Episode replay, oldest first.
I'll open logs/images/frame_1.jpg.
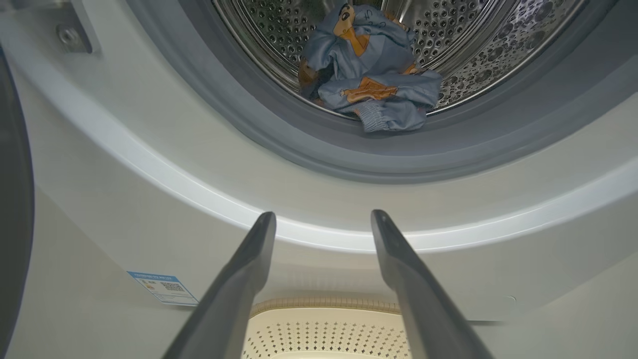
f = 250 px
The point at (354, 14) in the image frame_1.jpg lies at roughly 22.7cm from the camera.
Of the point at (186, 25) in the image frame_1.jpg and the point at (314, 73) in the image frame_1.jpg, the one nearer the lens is the point at (186, 25) in the image frame_1.jpg.
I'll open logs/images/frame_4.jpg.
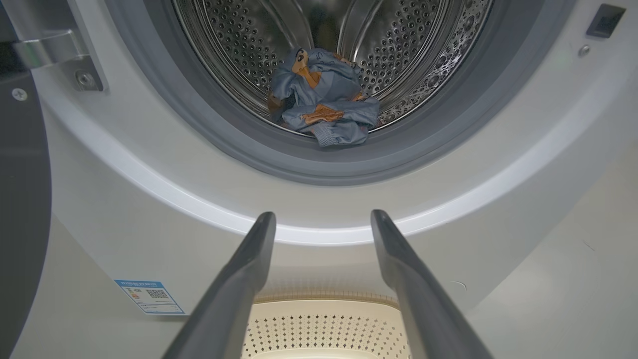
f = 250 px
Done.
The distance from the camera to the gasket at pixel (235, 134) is 21.4cm.
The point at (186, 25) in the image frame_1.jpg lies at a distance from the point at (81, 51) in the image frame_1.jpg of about 6.0cm.
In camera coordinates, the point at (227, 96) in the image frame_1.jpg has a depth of 15.0cm.
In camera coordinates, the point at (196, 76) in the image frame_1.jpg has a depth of 13.9cm.
